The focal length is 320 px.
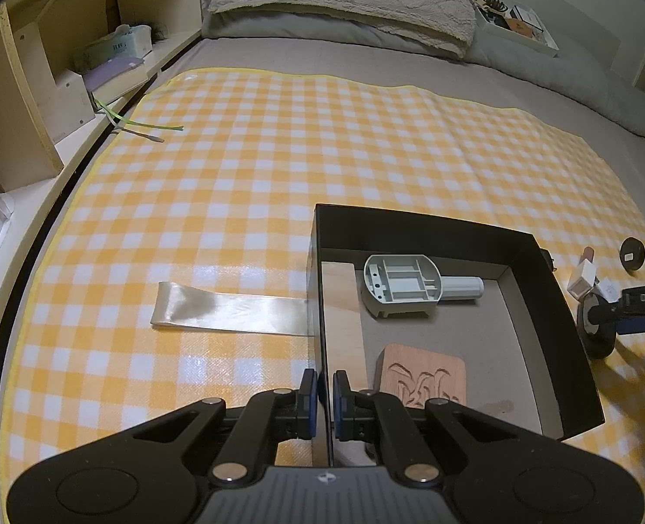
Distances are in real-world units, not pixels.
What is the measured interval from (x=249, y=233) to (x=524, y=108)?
747 mm

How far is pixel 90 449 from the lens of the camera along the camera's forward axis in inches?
2.01

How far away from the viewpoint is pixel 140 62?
15.32 inches

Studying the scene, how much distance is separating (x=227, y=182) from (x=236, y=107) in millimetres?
187

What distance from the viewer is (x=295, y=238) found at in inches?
11.50

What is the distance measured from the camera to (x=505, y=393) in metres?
0.218

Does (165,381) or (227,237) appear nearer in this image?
(165,381)

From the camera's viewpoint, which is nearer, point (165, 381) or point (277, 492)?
point (277, 492)

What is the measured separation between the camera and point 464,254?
268 millimetres

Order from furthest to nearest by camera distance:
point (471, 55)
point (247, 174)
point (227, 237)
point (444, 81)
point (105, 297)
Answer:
point (471, 55), point (444, 81), point (247, 174), point (227, 237), point (105, 297)

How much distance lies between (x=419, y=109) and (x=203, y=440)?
57.6 centimetres

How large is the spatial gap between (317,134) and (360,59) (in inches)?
16.29

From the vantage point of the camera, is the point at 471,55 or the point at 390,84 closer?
the point at 390,84

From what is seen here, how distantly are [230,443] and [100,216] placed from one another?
31.0cm

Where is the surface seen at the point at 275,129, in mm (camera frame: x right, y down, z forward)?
(-63, -181, 410)

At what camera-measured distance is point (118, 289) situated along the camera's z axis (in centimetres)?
23.0

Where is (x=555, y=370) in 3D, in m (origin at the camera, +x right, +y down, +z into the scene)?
(0.186, 0.080, 0.199)

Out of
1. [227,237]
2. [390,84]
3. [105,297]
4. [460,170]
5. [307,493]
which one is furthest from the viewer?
[390,84]

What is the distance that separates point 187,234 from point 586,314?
41.7cm

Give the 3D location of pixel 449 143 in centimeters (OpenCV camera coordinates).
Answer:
(19.4, -18.8, 45.3)

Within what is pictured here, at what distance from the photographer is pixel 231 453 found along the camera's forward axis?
5.9 cm

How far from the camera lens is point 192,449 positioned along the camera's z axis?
6.1 centimetres

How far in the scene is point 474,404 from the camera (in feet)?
0.689
